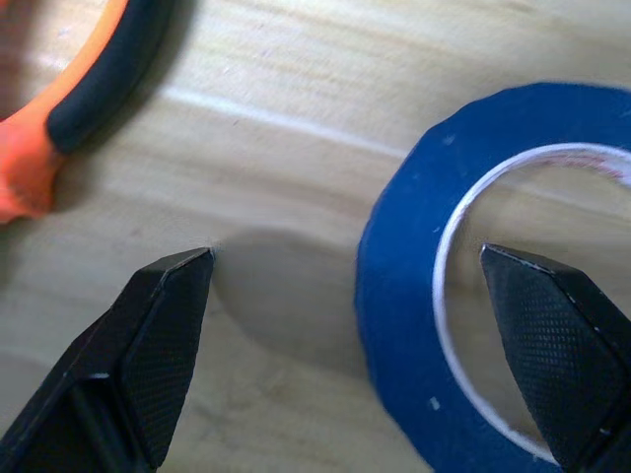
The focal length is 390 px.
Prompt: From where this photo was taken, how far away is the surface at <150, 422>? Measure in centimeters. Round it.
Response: 6 cm

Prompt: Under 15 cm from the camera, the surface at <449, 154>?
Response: Yes

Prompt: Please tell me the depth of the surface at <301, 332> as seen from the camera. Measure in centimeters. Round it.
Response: 10 cm

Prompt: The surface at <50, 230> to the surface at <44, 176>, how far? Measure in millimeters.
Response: 14 mm

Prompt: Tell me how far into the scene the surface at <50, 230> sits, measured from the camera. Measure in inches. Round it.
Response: 4 in

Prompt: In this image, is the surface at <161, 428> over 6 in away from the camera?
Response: No

